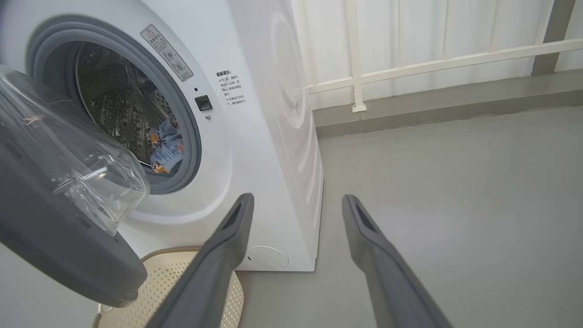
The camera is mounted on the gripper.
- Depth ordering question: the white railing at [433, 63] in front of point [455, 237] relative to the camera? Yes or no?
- No.
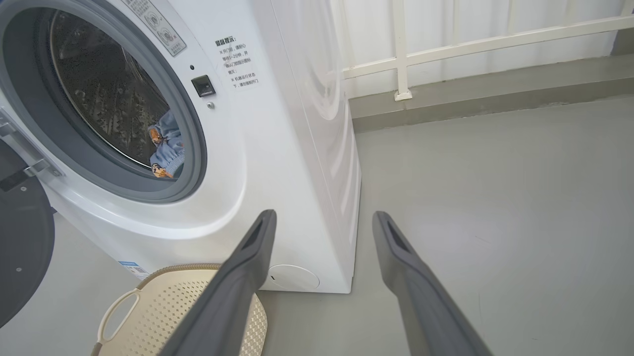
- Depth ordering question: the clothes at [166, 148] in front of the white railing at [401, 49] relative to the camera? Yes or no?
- Yes.
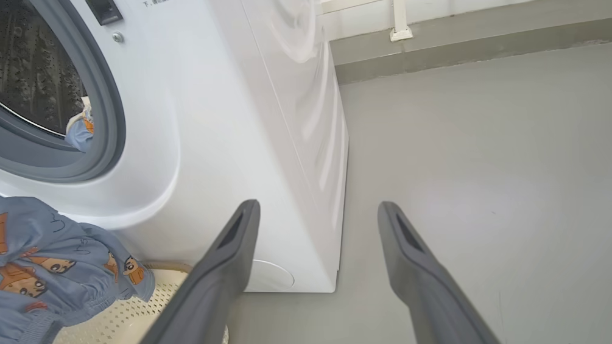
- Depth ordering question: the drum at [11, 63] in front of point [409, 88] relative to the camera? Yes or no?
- Yes.
